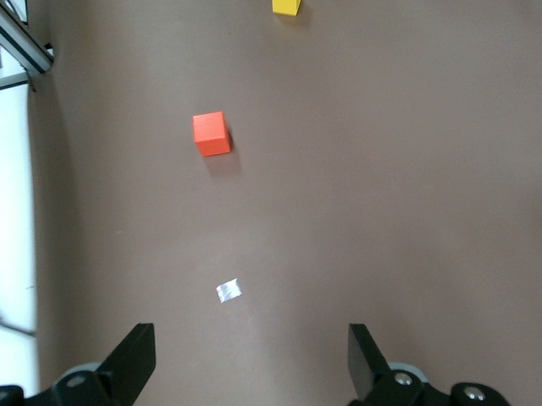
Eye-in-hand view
**Question:** Must the end effector translate rightward to align with the orange block @ (212, 137)?
**Answer:** no

**Question:** Does pointing the jaws straight at the orange block @ (212, 137) require an upward or a downward shift in the gripper camera image?
**Answer:** up

